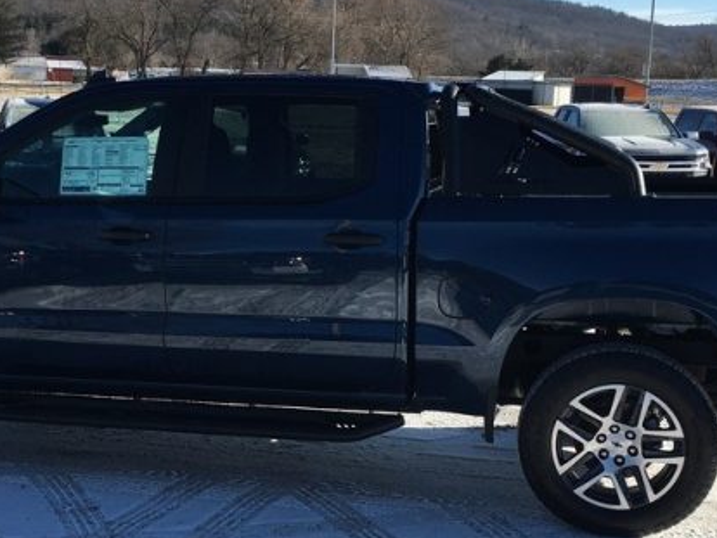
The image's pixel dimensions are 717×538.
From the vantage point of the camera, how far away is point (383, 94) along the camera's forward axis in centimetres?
480

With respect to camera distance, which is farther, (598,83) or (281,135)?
(598,83)

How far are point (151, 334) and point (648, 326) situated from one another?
86.8 inches

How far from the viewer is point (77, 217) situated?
4.82m

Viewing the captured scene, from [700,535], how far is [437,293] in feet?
5.17

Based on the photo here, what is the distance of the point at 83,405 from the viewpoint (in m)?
4.85

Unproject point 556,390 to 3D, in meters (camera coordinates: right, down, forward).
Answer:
(0.83, 0.51, 4.47)

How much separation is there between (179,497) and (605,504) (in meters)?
1.91

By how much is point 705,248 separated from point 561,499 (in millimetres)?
1201

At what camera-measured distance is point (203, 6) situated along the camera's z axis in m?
68.7

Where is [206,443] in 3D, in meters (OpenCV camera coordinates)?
(-0.83, 0.95, 5.67)

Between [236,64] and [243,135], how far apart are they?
62.4 meters

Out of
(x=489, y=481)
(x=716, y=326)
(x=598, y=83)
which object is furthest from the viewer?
(x=598, y=83)

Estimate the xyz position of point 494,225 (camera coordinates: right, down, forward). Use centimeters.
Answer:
(57, -18, 448)

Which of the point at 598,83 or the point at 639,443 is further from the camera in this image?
the point at 598,83

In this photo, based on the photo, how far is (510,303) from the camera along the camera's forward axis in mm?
4477

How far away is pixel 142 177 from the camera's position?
484 cm

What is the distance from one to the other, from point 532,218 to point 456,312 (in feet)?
1.66

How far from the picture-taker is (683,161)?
17.2 metres

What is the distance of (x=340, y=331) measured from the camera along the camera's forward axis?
4613mm

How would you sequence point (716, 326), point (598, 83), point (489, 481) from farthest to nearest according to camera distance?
point (598, 83)
point (489, 481)
point (716, 326)

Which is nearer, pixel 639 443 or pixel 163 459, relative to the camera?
pixel 639 443

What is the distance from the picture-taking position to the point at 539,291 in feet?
14.6
